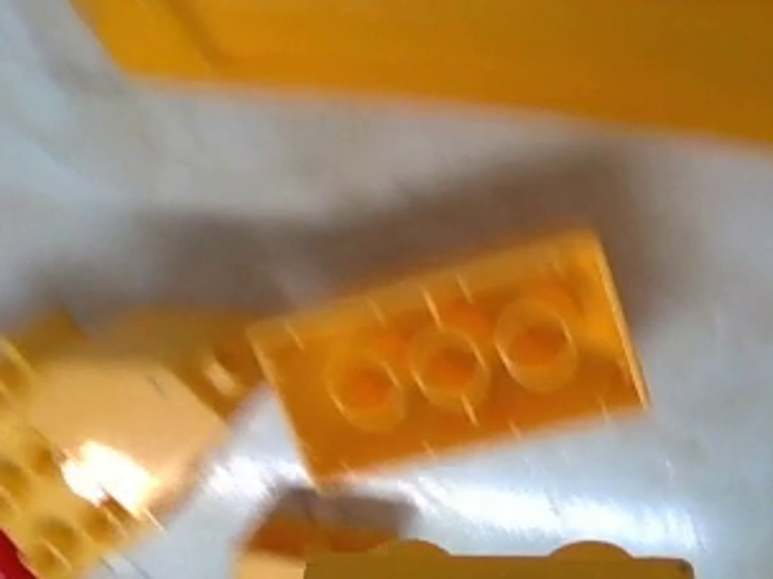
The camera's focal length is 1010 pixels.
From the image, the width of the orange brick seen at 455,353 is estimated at 3 cm.
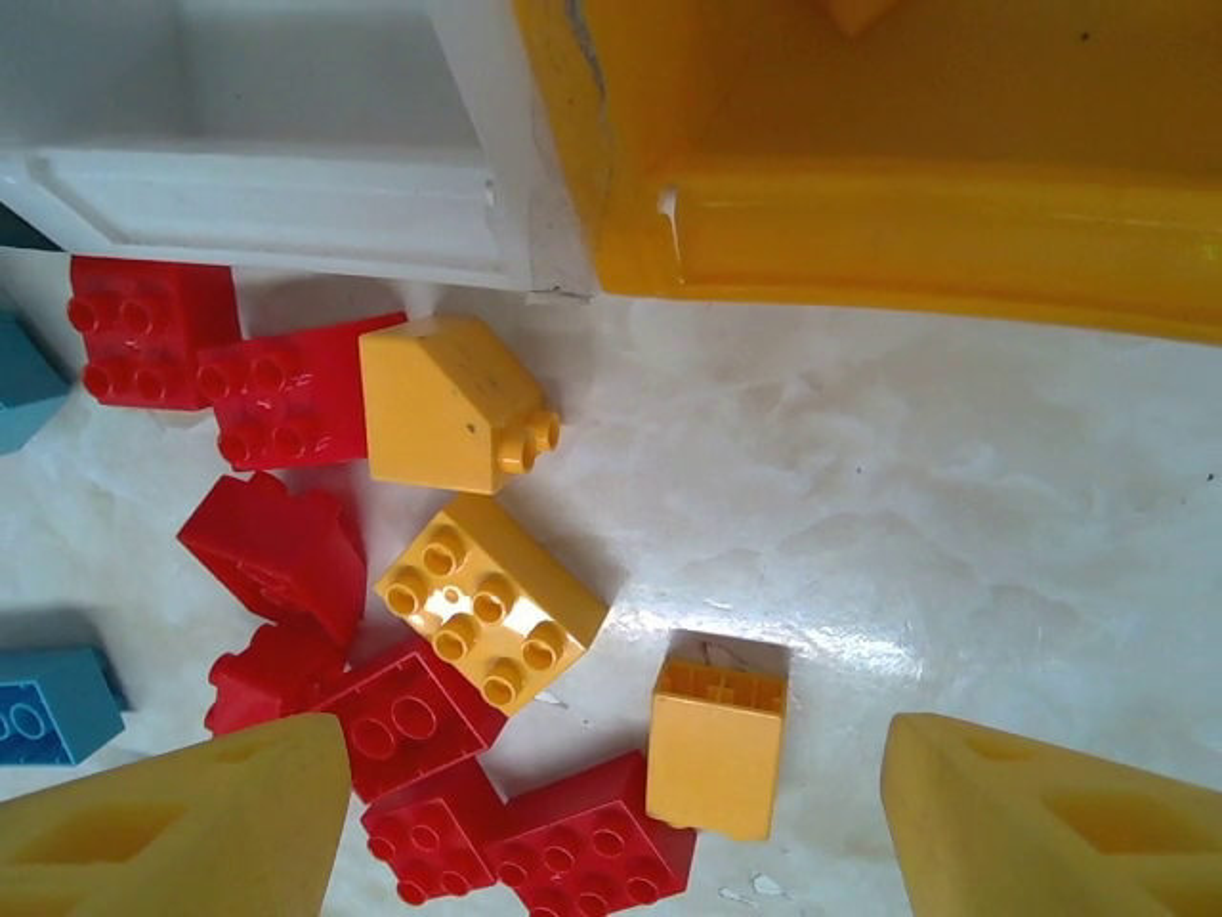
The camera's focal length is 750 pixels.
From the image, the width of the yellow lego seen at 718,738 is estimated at 3 cm.
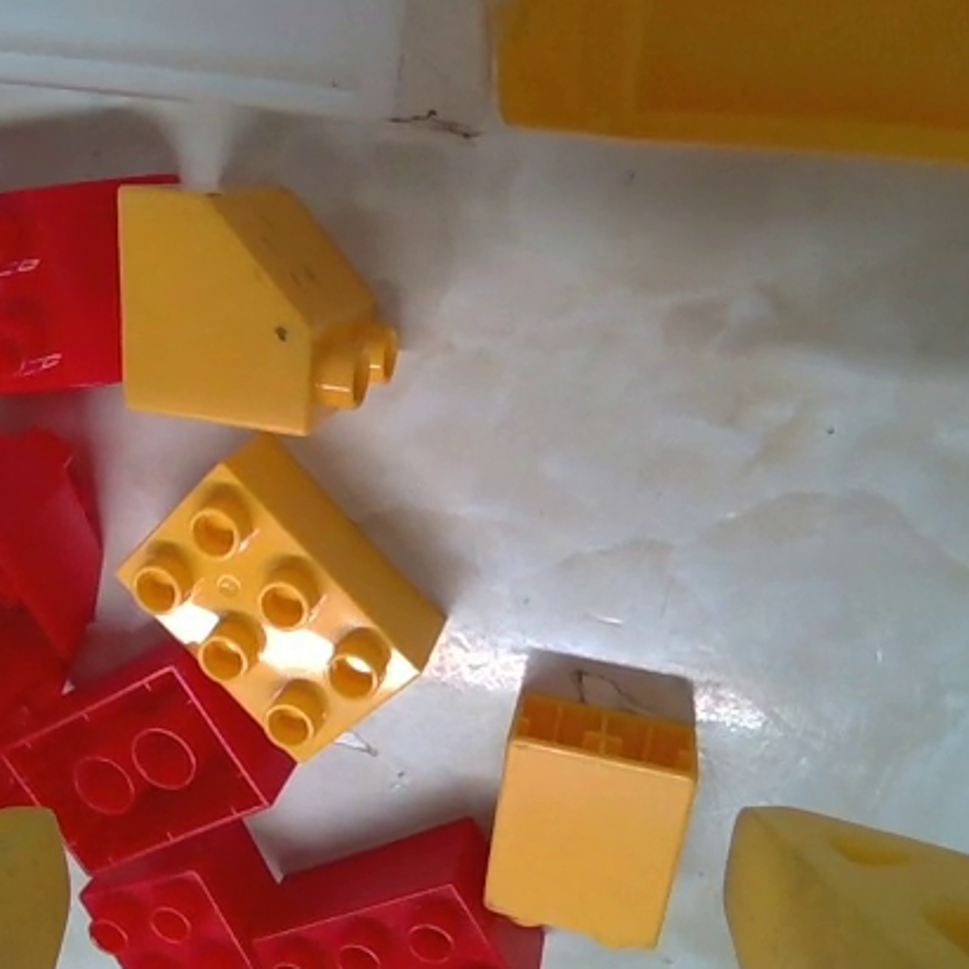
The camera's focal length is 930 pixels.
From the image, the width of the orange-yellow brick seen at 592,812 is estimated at 3 cm.
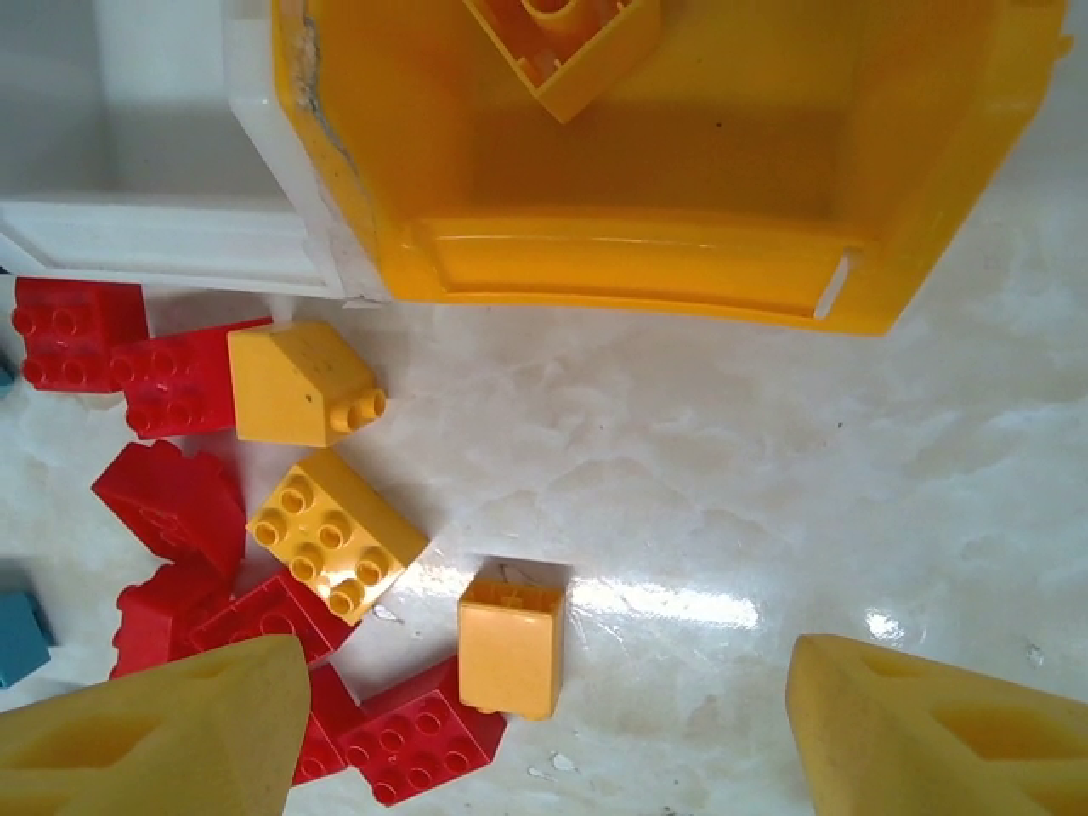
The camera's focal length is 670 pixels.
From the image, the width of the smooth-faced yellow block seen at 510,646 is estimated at 3 cm.
